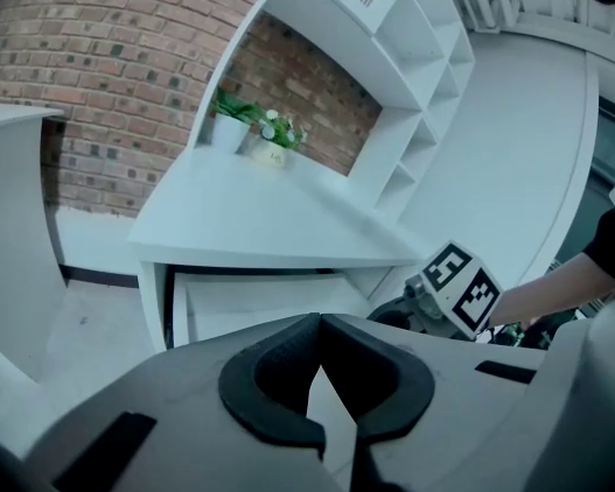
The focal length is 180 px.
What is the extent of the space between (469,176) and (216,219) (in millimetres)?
1294

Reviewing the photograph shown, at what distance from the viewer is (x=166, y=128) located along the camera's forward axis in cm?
44.9

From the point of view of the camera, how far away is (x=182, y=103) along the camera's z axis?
42.2 cm

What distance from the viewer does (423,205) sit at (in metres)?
0.922

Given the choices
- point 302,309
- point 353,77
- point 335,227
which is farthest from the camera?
point 353,77

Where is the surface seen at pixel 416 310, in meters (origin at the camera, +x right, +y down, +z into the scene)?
(0.134, 0.084, 0.194)

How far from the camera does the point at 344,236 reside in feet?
0.931

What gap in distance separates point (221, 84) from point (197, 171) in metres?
0.514

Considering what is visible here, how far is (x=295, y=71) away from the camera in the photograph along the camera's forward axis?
1.659ft

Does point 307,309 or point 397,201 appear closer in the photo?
point 307,309

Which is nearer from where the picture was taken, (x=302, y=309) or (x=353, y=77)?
(x=302, y=309)

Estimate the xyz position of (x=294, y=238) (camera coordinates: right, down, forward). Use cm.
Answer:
(-1.4, -0.8, 19.2)

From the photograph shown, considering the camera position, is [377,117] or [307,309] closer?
[307,309]

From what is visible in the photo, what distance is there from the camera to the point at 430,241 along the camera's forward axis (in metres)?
0.932

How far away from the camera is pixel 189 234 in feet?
0.386

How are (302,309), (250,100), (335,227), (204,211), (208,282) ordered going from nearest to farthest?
1. (204,211)
2. (208,282)
3. (335,227)
4. (302,309)
5. (250,100)

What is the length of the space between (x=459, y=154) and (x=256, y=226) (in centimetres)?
127.9

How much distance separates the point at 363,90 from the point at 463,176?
78.0 centimetres

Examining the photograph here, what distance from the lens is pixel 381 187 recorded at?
71.2 cm

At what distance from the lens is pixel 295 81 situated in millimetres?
532

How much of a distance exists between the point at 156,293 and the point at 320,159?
86.4cm

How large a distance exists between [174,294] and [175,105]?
65.1 centimetres

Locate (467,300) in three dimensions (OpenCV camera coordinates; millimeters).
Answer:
(146, 54, 126)
